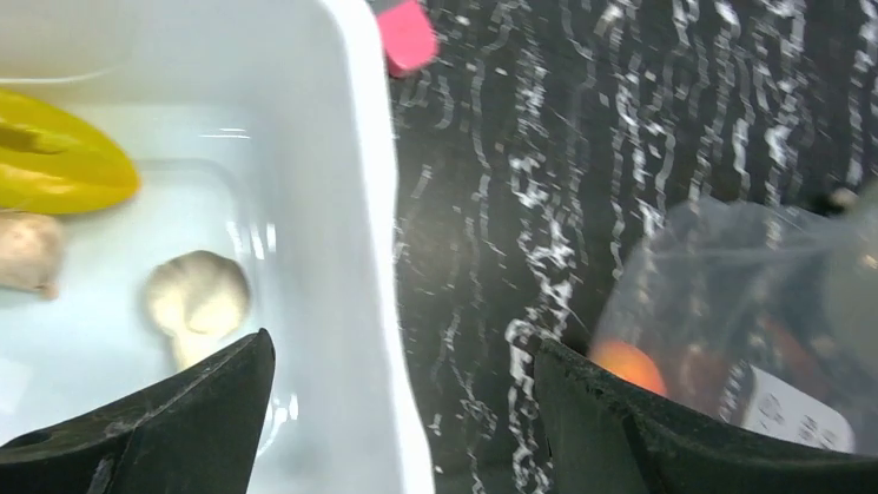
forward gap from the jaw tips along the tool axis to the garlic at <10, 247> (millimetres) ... 96
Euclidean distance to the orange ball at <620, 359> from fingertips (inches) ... 13.8
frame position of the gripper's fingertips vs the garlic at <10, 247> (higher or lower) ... lower
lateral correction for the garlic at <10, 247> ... left
